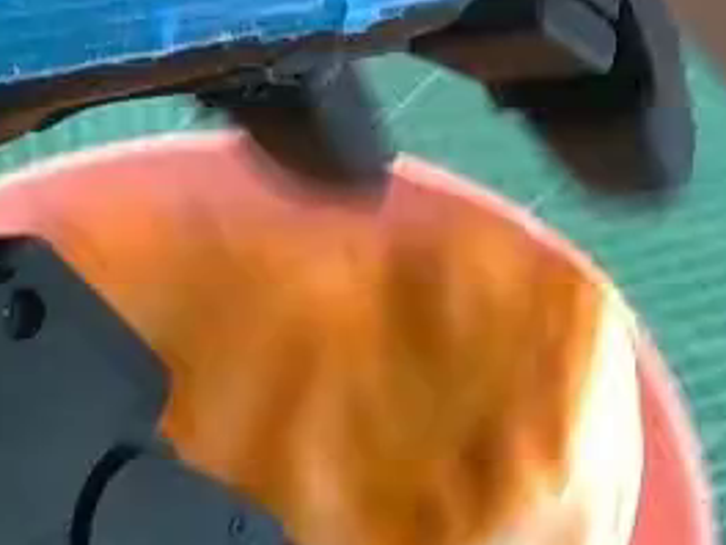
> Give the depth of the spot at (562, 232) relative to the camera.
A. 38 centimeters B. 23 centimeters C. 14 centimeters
A.
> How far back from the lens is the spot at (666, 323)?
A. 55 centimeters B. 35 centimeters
B.
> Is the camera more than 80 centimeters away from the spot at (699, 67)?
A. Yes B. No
B.
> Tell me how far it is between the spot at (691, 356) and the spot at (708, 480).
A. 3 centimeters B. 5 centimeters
B.
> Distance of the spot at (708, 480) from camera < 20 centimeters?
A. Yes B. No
B.
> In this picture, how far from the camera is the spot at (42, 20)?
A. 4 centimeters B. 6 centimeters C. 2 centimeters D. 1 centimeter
B.
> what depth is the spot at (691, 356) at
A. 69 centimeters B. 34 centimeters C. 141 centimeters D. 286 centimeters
B.
